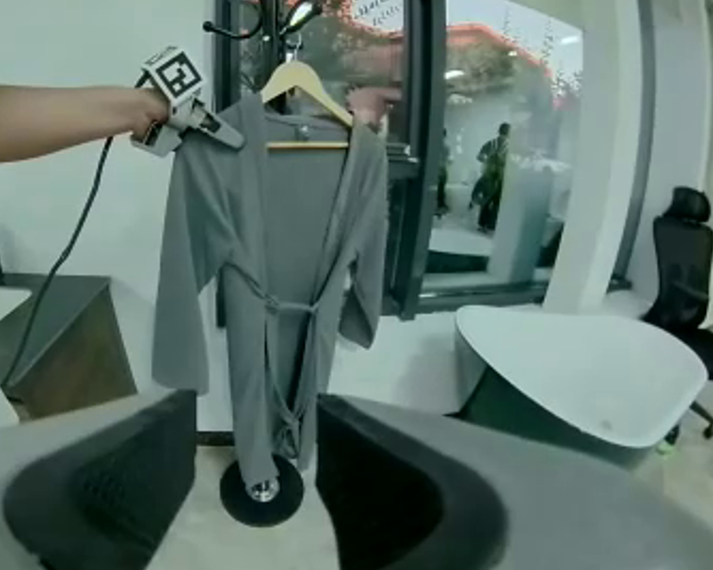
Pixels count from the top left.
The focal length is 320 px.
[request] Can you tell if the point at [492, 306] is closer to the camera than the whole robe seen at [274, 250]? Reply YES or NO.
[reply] NO
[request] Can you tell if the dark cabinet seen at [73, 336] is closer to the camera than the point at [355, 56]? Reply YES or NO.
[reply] YES
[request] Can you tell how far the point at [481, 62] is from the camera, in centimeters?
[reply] The point at [481, 62] sits about 113.3 centimeters away.
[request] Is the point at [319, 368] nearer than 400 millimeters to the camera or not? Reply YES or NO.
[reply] NO
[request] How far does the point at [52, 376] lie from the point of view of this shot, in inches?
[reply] 17.9 inches or so.
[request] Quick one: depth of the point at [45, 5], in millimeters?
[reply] Depth: 364 millimeters.
